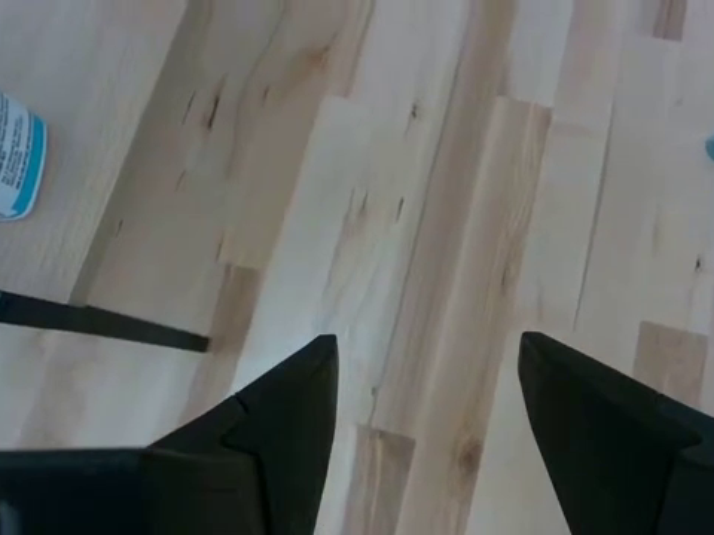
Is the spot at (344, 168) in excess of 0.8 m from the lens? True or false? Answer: false
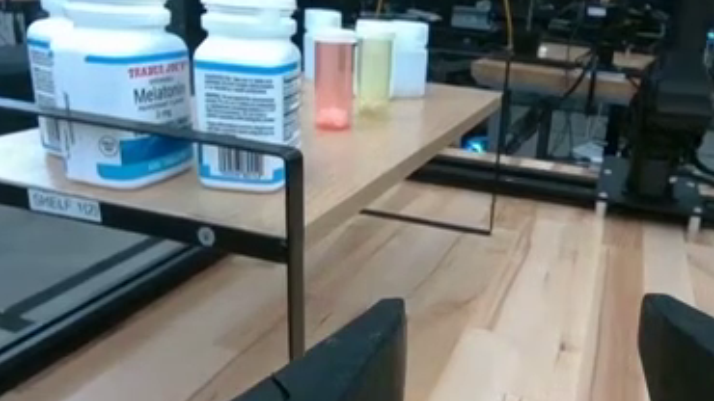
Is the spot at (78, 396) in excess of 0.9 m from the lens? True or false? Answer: false
